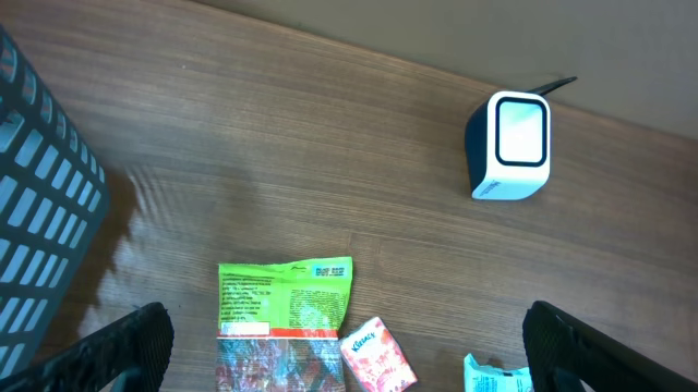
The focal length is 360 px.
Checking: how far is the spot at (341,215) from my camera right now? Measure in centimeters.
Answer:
around 43.5 cm
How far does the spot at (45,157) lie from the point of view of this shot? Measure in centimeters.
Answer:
around 26.2 cm
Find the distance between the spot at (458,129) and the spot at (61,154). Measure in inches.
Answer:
around 18.0 in
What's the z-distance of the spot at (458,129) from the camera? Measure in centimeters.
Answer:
around 51.3 cm
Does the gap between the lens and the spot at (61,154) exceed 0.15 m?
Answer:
yes
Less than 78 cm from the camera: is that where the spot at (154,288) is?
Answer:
yes
